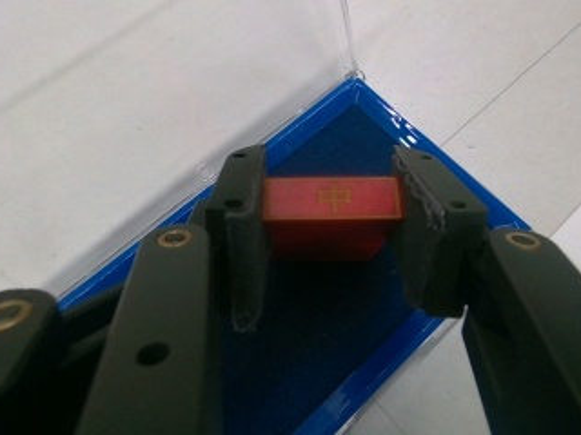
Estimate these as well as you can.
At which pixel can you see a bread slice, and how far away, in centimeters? bread slice not visible
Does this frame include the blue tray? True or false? true
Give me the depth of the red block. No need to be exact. 9 cm
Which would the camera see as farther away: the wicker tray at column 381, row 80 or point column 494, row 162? wicker tray not found
